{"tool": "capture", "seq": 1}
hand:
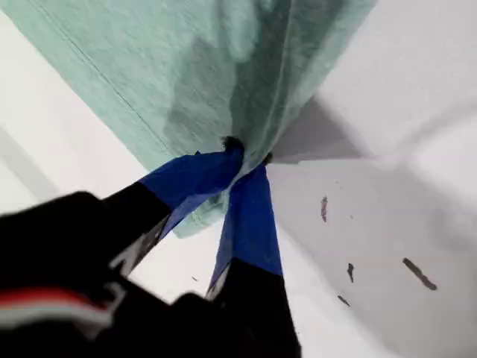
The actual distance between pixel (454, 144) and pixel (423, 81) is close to 22 millimetres.
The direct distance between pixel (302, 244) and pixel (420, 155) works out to 64 millimetres.
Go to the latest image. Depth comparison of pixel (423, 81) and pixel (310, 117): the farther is pixel (310, 117).
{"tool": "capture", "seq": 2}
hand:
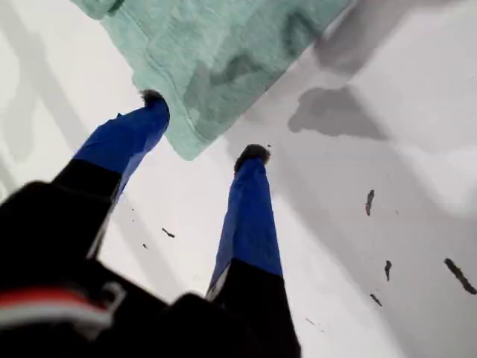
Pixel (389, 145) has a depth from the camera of 131 millimetres.
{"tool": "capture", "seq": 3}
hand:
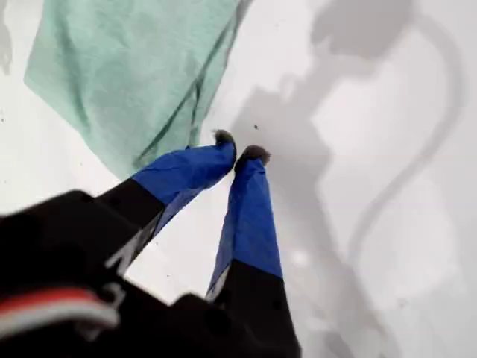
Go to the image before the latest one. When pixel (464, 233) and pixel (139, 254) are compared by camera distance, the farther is pixel (139, 254).
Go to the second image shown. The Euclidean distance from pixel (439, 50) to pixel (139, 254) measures 226 millimetres.
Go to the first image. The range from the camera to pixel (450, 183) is 117 millimetres.
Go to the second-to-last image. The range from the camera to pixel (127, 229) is 266 millimetres.
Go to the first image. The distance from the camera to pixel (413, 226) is 132 millimetres.
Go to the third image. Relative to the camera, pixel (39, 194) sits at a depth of 382 millimetres.
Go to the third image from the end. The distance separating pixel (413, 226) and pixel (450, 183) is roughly 22 millimetres.
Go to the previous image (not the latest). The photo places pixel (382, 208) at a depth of 142 millimetres.
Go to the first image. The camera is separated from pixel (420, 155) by 117 millimetres.
